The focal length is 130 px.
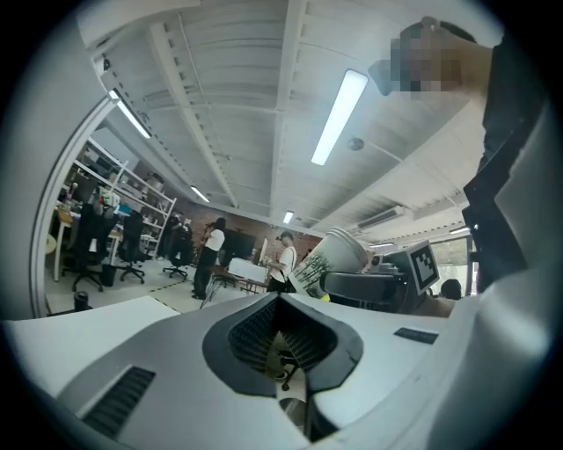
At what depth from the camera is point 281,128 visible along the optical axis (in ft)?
4.887

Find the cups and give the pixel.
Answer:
[332, 259]

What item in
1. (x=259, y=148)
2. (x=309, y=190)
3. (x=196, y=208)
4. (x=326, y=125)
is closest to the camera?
(x=326, y=125)

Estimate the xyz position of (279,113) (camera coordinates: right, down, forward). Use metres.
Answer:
(-0.028, -1.246, 1.250)

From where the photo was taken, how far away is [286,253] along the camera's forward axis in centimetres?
200.9

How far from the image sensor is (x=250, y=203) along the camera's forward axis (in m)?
4.767

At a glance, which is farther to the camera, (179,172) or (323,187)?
(179,172)

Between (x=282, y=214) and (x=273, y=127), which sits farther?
(x=282, y=214)

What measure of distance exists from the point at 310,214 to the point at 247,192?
7.221 ft

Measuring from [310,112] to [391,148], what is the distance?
4.034ft

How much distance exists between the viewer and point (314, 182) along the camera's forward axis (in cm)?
277.3

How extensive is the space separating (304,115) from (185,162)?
11.324 feet

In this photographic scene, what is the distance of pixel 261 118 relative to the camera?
1.585 metres

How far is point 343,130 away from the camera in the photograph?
57.24 inches

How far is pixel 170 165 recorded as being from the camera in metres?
2.965

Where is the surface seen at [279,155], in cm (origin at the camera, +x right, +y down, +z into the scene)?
(-4.0, -109.7, 197.4)

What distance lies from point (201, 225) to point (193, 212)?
2.267 feet

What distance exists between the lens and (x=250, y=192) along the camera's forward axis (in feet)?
13.491
